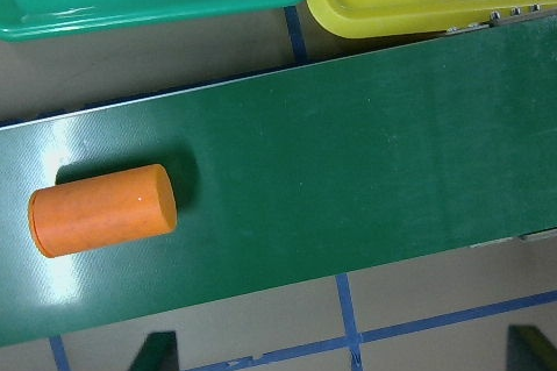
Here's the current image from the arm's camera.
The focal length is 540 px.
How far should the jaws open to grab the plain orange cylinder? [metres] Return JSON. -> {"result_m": 0.043}
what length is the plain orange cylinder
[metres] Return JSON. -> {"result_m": 0.087}
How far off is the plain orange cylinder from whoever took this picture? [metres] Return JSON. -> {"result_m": 0.335}
